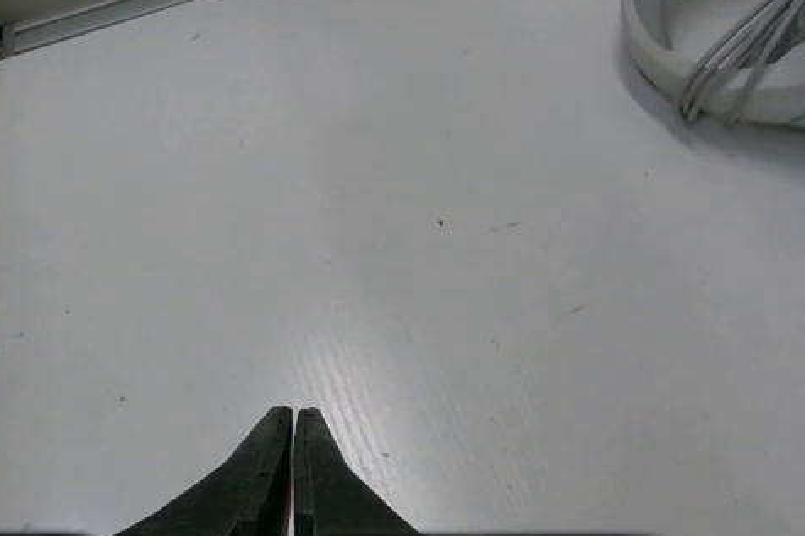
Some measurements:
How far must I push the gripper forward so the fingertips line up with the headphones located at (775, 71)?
0.249 m
